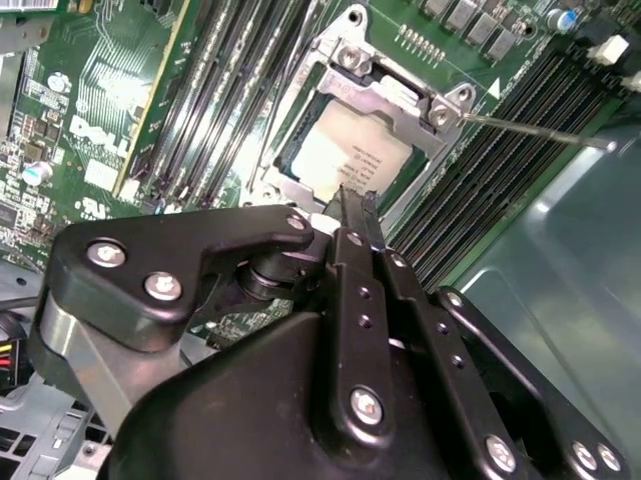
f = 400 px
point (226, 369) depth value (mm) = 65
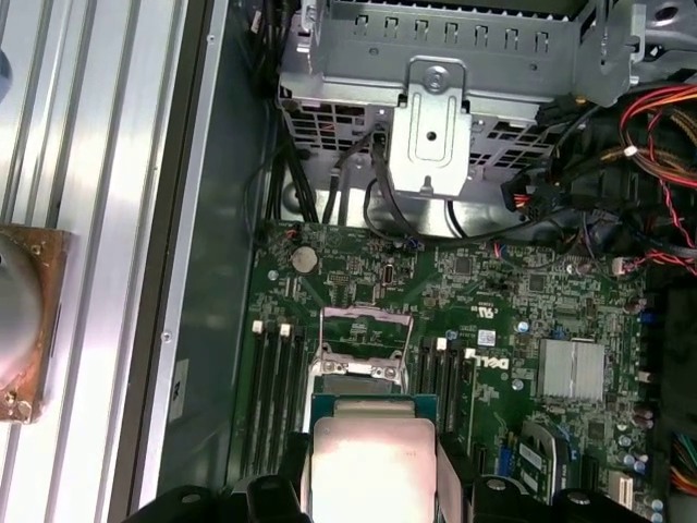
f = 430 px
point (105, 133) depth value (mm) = 373
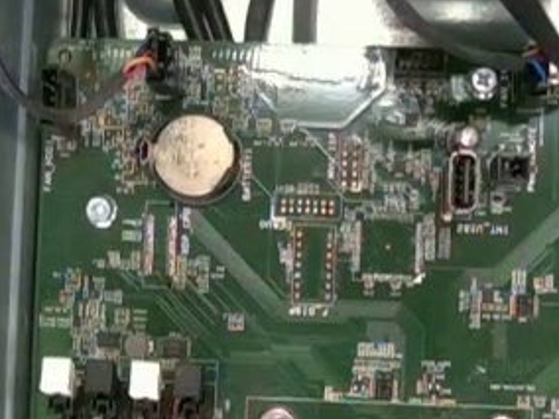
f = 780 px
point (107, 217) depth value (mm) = 199
